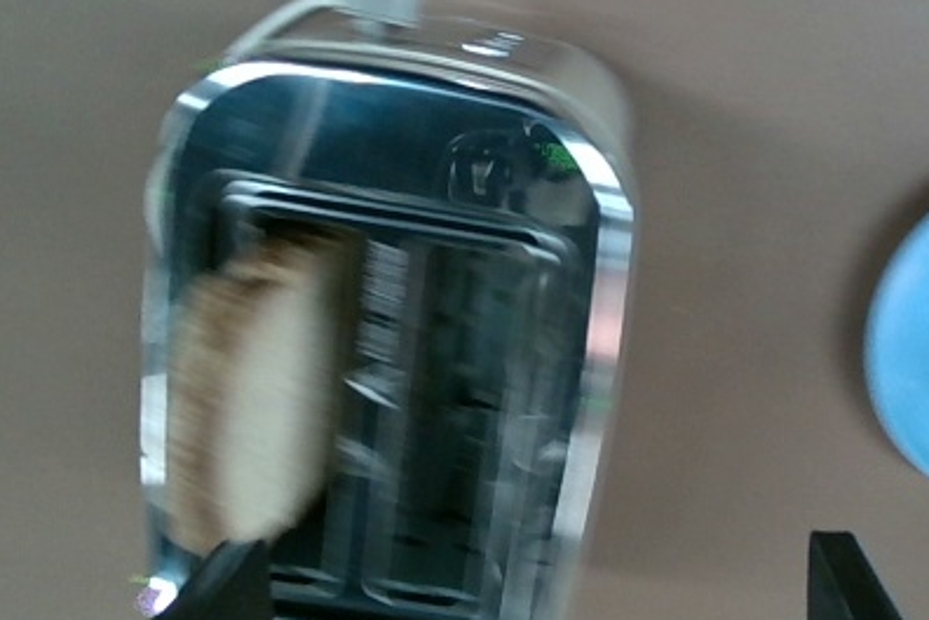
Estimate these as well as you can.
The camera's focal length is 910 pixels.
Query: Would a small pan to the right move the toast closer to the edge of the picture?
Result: yes
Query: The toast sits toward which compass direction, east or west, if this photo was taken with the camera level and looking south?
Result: east
